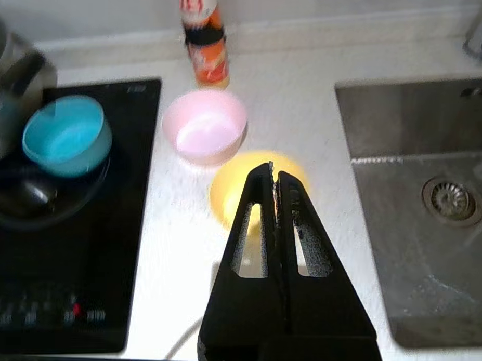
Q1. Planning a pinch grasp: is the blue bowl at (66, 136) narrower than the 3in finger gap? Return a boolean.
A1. False

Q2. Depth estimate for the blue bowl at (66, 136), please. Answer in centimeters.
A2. 50.5cm

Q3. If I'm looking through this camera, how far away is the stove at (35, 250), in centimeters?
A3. 42.7cm

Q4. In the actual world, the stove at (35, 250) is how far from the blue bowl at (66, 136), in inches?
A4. 6.9in

